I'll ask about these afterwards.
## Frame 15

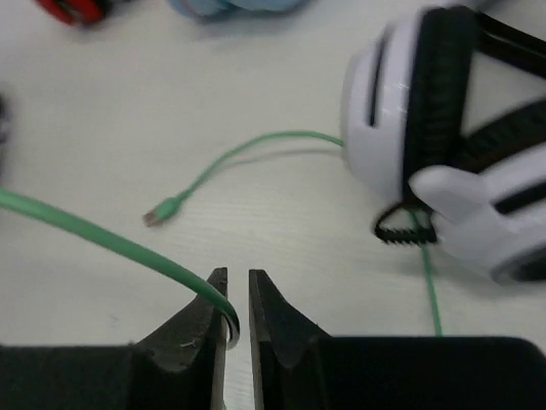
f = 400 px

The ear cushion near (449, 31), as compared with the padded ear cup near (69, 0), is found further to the right in the image.
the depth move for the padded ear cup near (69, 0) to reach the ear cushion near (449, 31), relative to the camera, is closer
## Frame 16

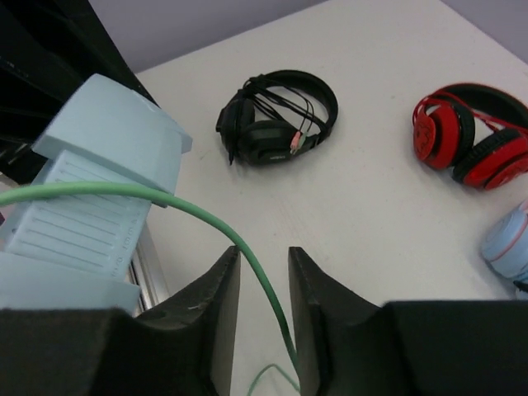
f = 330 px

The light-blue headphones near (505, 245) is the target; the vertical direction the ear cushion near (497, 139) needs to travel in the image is down.
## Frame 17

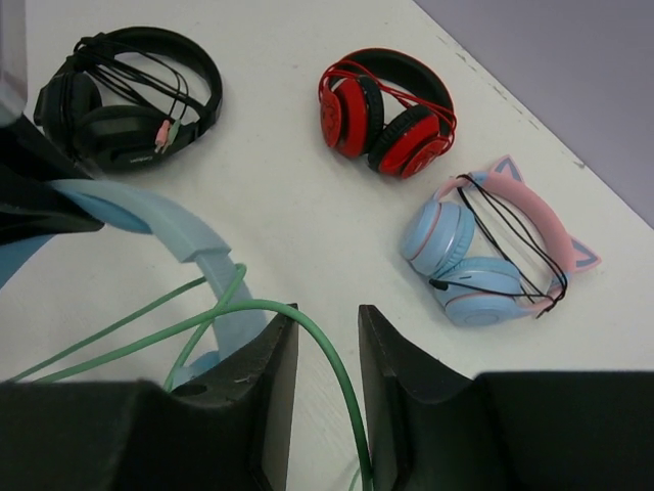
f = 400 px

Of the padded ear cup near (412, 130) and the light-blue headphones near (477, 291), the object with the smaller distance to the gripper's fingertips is the light-blue headphones.
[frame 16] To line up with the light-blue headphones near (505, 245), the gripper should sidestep right.
